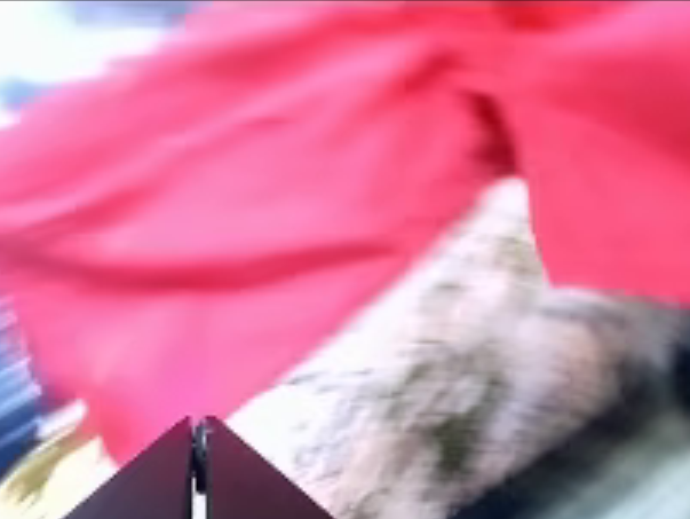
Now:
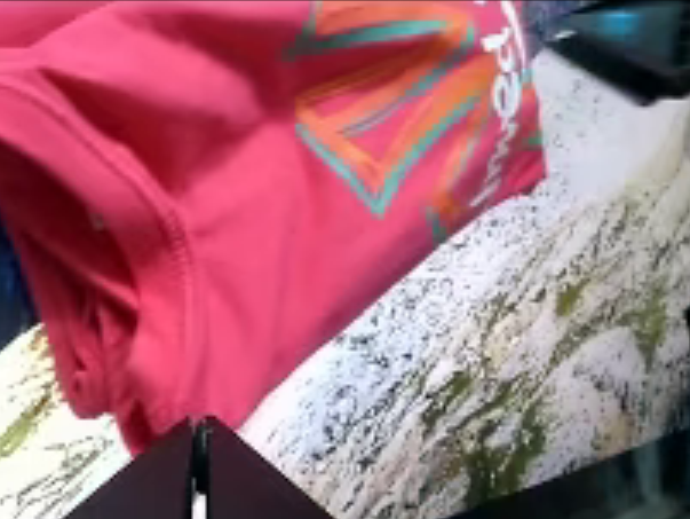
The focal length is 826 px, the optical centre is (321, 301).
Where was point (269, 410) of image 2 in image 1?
hidden
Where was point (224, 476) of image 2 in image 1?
on the gripper
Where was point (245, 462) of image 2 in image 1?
on the gripper
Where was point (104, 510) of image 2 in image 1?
on the gripper
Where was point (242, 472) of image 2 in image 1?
on the gripper
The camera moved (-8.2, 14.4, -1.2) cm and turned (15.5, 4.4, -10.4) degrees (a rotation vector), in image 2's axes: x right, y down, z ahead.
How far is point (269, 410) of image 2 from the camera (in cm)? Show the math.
Match in image 1: hidden, so can't triangulate
Depth by eye ≈ 42.1 cm
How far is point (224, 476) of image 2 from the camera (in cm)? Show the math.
Match in image 1: it moves with the camera, so can't triangulate
Depth by eye ≈ 13.0 cm
